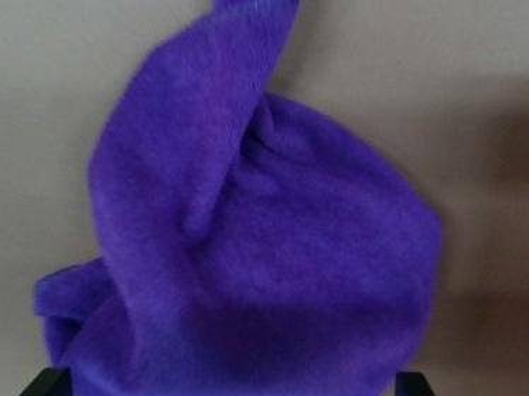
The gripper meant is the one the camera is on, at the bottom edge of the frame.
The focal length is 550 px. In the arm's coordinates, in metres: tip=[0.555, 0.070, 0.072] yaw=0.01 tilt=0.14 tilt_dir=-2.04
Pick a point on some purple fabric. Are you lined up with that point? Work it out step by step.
Purple fabric: at (251, 307)
Going straight down, the gripper lands at: (255, 298)
Offset right in the image: about -0.002 m
Offset up in the image: about -0.004 m
Image right, in the arm's axes = (cos(yaw), sin(yaw)) = (cos(0.01), sin(0.01)) = (1.000, 0.010)
Image up, in the arm's axes = (-sin(yaw), cos(yaw)) = (-0.010, 1.000)
Move = offset right * image right + offset up * image up = -0.002 * (1.000, 0.010) + (-0.004) * (-0.010, 1.000) = (-0.002, -0.004) m
New position = tip + move = (0.555, 0.070) + (-0.002, -0.004) = (0.553, 0.066) m
Length of the move = sqrt((-0.002)^2 + (-0.004)^2) = 0.004 m
Lined up (within 0.02 m)? 0.004 < 0.02, so yes
